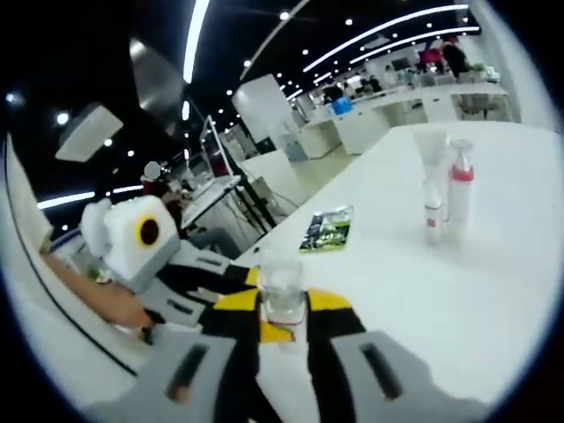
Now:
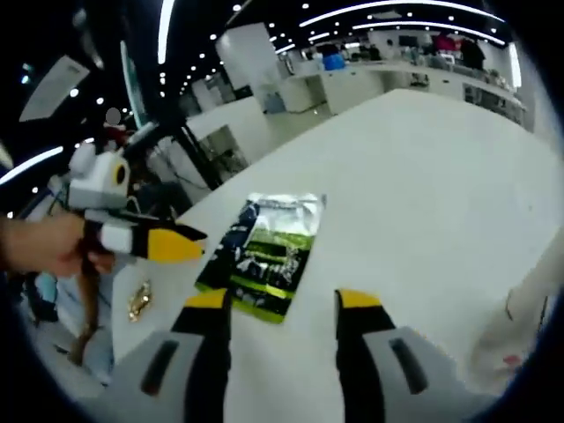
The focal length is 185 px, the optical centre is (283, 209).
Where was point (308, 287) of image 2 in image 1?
[352, 235]
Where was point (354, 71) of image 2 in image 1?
[361, 111]
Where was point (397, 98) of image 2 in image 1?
[391, 138]
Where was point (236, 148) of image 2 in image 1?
[271, 197]
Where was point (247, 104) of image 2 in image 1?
[274, 156]
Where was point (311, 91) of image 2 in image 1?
[326, 136]
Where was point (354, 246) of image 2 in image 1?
[367, 219]
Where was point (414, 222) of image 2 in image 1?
[392, 206]
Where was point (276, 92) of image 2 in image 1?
[295, 141]
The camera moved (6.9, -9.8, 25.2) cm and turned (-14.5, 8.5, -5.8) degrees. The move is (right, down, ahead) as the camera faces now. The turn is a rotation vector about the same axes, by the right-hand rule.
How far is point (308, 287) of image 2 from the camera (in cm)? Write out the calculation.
Same point in image 1: (352, 235)
Lens distortion: too large to triangulate
Depth ≈ 14.9 cm
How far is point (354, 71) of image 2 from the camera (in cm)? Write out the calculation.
Same point in image 1: (361, 111)
Lens distortion: too large to triangulate
Depth ≈ 168.7 cm
